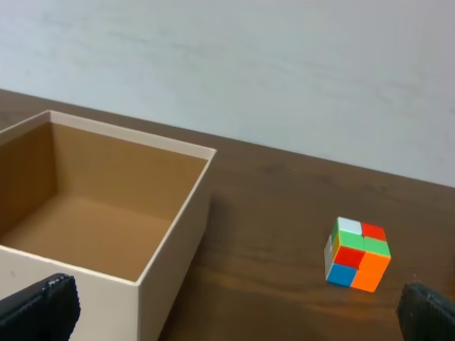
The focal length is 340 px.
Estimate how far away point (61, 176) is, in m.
0.384
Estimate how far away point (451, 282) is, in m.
0.381
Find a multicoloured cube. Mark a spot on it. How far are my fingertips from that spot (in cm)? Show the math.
Where the fingertips would meet: pixel (234, 305), depth ≈ 9.5 cm
Multicoloured cube: pixel (357, 248), depth ≈ 32.5 cm
Ahead = object depth − fingertip depth = 32.5 − 9.5 = 23.0 cm
Right of the fingertips ≈ 11.6 cm
Down from the fingertips ≈ 3.0 cm
Total distance = √(ahead² + right² + down²) = √(23.0² + 11.6² + 3.0²) = 25.9 cm
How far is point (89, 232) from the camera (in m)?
0.352
